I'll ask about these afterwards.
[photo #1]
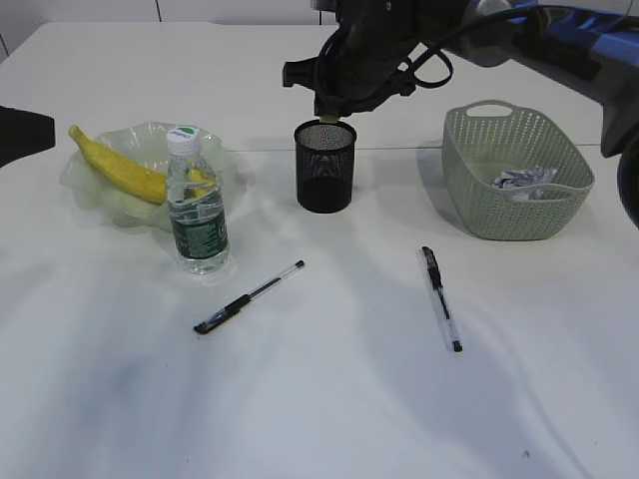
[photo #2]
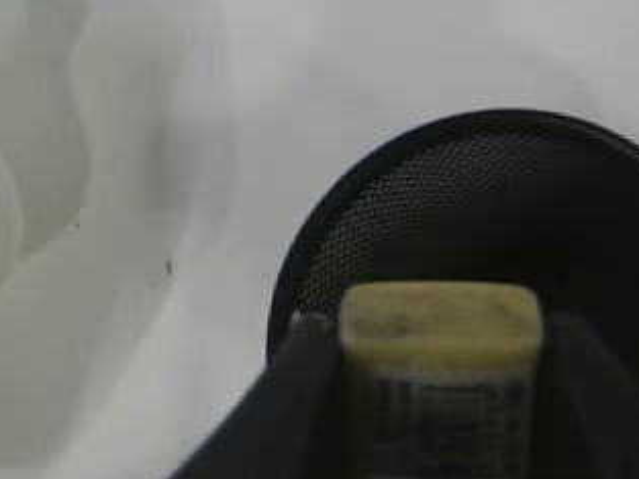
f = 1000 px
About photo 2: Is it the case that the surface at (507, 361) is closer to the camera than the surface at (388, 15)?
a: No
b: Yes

b

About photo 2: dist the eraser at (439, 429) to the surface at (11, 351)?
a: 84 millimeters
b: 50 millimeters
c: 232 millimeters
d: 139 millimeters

c

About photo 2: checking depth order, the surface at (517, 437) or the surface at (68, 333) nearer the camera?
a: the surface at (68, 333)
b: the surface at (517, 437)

b

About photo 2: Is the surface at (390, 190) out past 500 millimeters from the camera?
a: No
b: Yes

a

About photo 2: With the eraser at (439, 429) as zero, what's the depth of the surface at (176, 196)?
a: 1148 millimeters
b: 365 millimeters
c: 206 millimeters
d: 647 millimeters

c

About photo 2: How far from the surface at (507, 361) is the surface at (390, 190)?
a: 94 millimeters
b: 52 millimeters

a

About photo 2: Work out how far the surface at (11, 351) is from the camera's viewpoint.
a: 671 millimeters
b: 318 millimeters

b

